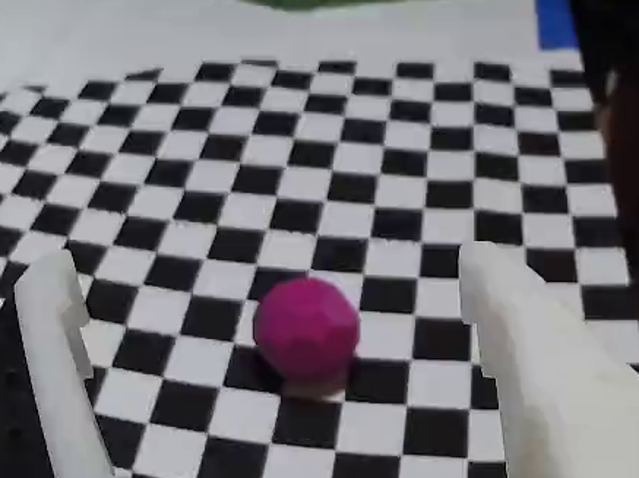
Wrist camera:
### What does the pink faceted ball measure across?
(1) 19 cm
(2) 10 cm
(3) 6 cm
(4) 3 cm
4

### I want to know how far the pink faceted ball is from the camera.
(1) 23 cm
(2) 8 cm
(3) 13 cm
1

